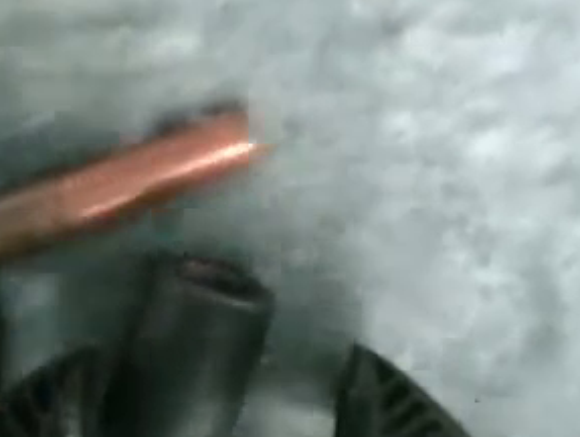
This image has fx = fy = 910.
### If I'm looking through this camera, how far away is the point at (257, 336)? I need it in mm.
roughly 113 mm

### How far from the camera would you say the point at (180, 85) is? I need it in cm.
roughly 12.0 cm

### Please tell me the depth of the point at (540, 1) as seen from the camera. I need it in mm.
roughly 118 mm

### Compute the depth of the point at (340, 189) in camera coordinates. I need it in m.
roughly 0.122 m

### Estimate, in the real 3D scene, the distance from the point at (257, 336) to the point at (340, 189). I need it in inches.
roughly 0.9 in

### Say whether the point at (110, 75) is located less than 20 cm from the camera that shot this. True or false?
true

